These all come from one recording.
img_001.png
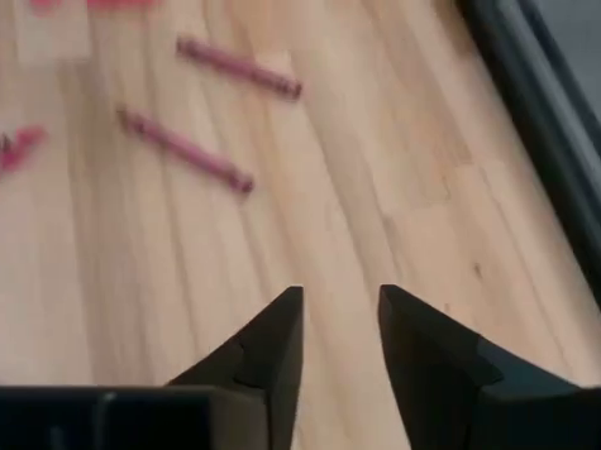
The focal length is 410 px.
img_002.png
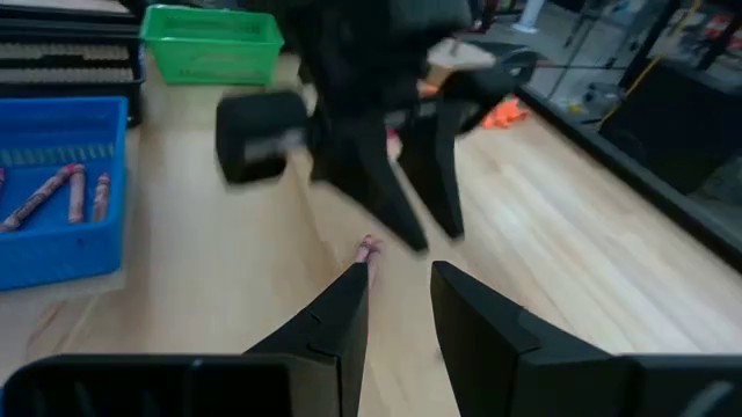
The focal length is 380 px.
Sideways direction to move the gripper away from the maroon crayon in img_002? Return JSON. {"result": "right"}
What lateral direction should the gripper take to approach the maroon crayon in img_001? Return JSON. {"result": "left"}
